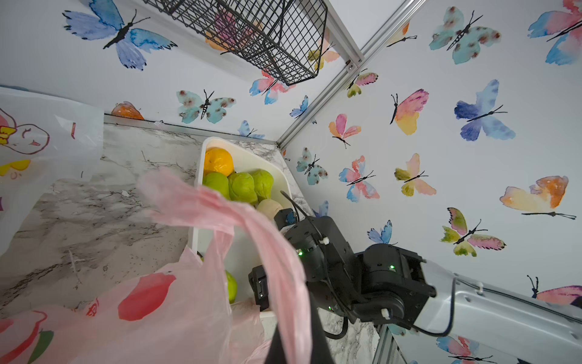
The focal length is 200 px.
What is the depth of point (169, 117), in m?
0.49
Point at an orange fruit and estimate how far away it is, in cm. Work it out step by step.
Position in the image: (219, 163)
Edge pixels: (218, 172), (219, 148)
Apparent size = sqrt((219 - 218)**2 + (172 - 148)**2) = 24 px
Actual size ~ 5.2 cm
Distance = focal length * actual size / apparent size = 200 * 5.2 / 24 = 43.3 cm
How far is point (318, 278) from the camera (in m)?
0.21
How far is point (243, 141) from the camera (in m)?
0.65
